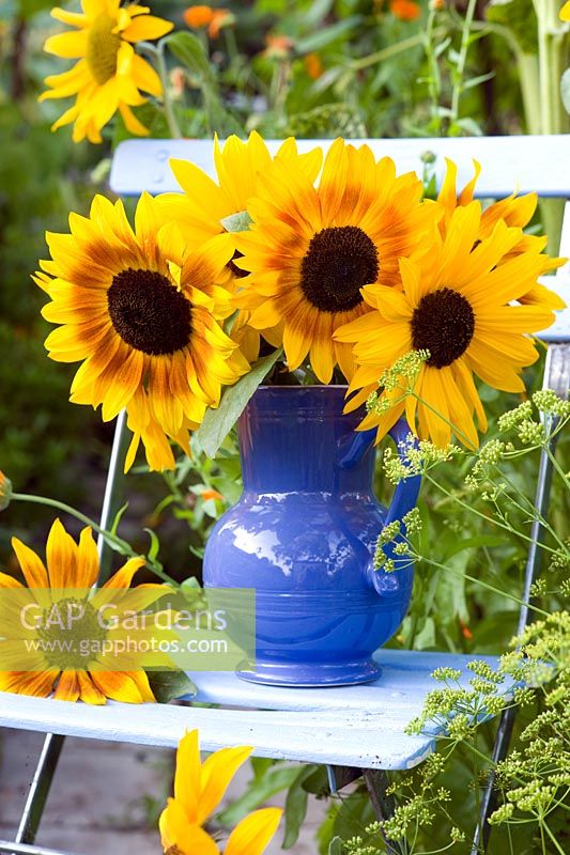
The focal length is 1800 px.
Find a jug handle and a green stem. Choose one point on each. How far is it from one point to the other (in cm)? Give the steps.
Jug handle: at (399, 496), depth ~ 129.1 cm
Green stem: at (482, 515), depth ~ 121.7 cm
Difference across the image ~ 5.3 cm
Depth difference = 129.1 - 121.7 = 7.4 cm
Distance = sqrt(difference across the image**2 + depth difference**2) = sqrt(5.3**2 + 7.4**2) = 9.1 cm
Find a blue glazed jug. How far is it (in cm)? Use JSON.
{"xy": [311, 540], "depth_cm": 130.8}
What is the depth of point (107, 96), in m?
1.519
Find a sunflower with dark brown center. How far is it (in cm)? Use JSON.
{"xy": [140, 322], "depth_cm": 126.5}
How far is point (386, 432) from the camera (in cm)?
127.5
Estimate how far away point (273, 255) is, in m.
1.227
